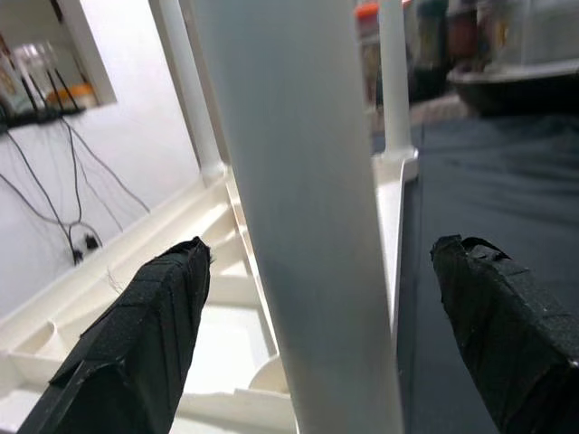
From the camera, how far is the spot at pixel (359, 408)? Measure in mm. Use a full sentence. From the lens, the spot at pixel (359, 408) is about 108 millimeters away.
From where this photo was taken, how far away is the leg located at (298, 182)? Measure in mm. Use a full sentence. The distance from the camera to the leg located at (298, 182) comes out to 83 millimeters.
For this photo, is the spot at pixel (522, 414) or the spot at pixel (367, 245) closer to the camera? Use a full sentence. Between the spot at pixel (522, 414) and the spot at pixel (367, 245), the lens is nearest to the spot at pixel (522, 414).
